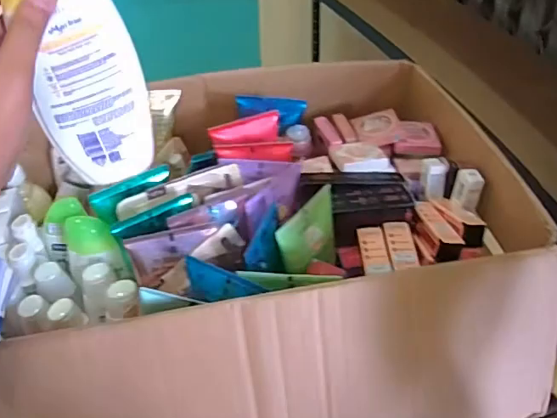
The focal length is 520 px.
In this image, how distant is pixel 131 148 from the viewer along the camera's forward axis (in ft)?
1.084

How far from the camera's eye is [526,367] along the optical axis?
1.298 feet

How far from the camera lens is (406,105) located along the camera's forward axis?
660 millimetres

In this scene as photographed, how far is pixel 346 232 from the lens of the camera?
47.9 centimetres

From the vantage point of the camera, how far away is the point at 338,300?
0.360 metres

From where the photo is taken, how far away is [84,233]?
0.454 m

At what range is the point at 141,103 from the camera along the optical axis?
314mm

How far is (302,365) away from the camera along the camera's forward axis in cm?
36.2
